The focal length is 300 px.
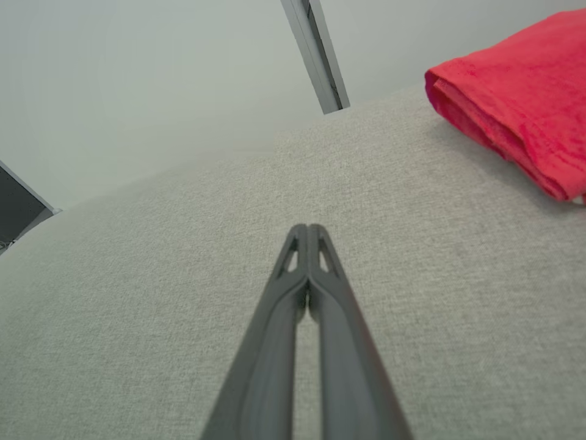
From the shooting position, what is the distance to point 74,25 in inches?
24.61

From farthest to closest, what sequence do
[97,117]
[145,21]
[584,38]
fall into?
[97,117] > [145,21] > [584,38]

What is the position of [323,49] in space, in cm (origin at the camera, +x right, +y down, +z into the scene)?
(6.3, -35.1, 60.9)

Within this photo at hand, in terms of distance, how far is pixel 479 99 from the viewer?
175 millimetres

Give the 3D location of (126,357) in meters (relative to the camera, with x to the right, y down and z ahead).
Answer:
(-0.108, 0.089, 0.199)

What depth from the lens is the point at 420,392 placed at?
11.9 cm

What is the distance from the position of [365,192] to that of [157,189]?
29.6 cm

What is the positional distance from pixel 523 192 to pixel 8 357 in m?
0.403

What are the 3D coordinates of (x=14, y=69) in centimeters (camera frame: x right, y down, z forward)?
(-65.1, -35.2, 70.1)

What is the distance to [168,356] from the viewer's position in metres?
0.184

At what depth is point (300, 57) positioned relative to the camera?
61.1 cm

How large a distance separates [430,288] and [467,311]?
0.020 metres

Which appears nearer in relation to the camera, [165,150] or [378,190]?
[378,190]

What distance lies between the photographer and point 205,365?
16.9 centimetres

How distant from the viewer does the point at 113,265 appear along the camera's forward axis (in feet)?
0.944

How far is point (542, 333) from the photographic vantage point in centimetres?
11.5

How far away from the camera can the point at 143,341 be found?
0.666 feet

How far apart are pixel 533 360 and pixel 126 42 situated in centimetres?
81.1

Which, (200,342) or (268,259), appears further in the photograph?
(268,259)

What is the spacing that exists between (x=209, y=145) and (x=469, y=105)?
2.243 feet

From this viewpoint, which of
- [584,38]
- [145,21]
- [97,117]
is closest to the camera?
[584,38]

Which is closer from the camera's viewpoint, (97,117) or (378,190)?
(378,190)

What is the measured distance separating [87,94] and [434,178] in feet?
2.732
